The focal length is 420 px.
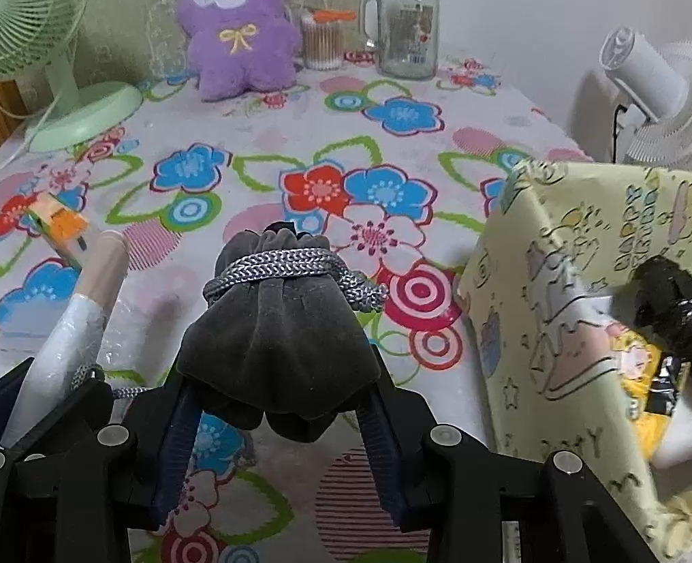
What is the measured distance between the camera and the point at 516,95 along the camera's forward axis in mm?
457

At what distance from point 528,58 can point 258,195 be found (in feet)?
1.96

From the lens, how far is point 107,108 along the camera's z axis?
41.9cm

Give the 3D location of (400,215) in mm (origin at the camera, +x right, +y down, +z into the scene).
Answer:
(40, -46, 297)

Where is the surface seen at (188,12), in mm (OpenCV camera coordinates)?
(-180, -325, 405)

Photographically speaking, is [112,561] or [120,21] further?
[120,21]

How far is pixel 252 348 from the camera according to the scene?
0.315 ft

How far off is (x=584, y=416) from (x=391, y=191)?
0.791 feet

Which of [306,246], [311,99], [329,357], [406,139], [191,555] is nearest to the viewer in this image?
[329,357]

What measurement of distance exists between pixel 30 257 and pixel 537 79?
803 millimetres

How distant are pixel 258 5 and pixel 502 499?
1.664ft

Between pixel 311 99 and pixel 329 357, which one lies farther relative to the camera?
pixel 311 99

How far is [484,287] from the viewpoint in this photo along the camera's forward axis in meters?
0.20

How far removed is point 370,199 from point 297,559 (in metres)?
0.24

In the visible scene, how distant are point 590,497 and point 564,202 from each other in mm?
145

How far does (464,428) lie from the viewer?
19.2 centimetres

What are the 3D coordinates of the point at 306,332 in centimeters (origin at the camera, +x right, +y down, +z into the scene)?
(-1.0, 1.3, 10.1)

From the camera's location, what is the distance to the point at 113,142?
394 mm

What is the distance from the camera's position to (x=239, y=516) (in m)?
0.16

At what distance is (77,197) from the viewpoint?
1.065 ft

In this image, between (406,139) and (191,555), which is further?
(406,139)

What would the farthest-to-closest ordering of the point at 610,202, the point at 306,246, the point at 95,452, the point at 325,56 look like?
1. the point at 325,56
2. the point at 610,202
3. the point at 306,246
4. the point at 95,452

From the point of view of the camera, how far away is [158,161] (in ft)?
1.17
